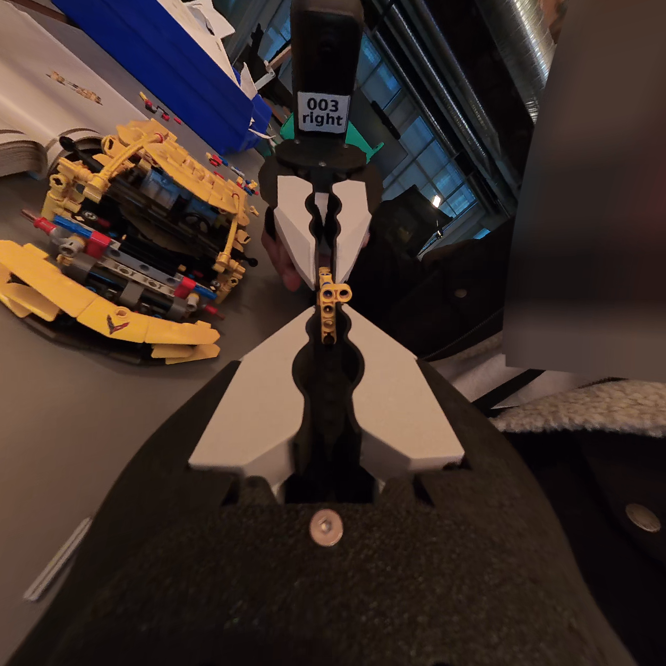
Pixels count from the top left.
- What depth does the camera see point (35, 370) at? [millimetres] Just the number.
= 125
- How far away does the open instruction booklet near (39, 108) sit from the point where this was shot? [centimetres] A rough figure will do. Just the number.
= 19
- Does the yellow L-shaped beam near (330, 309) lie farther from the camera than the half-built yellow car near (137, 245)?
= no
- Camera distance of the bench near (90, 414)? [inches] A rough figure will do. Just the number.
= 5
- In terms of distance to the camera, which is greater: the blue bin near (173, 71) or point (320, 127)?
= blue bin near (173, 71)
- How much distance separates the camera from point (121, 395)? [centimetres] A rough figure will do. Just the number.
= 14
